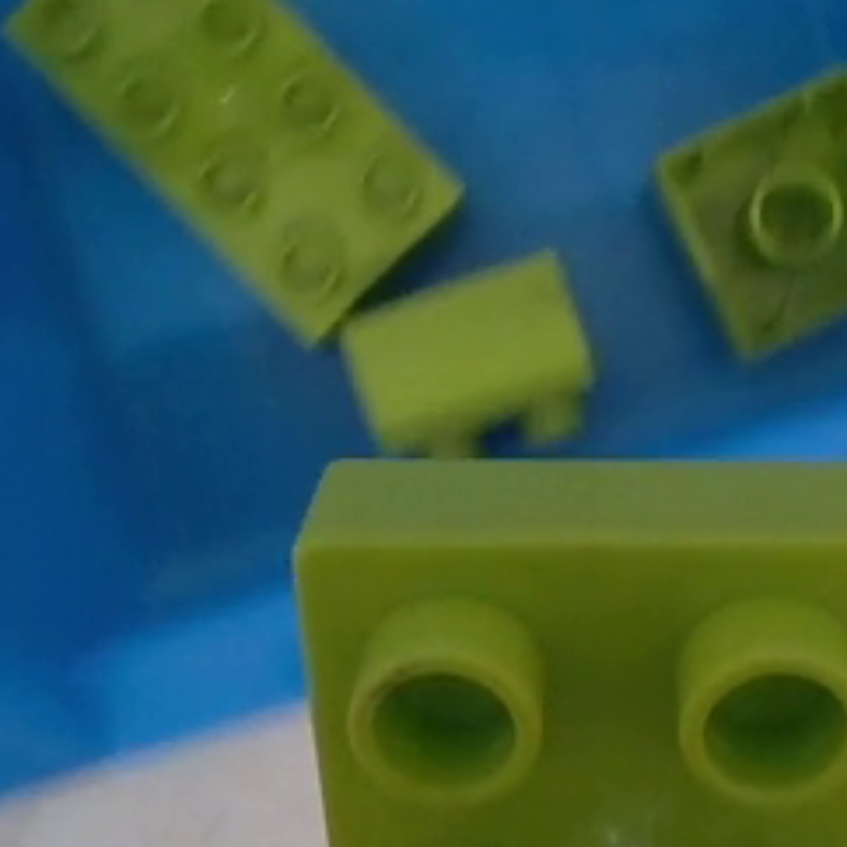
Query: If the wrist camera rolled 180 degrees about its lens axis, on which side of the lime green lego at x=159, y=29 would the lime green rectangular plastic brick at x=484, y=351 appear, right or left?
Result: Left
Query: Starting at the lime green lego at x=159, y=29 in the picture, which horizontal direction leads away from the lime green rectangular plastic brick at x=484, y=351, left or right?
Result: Left
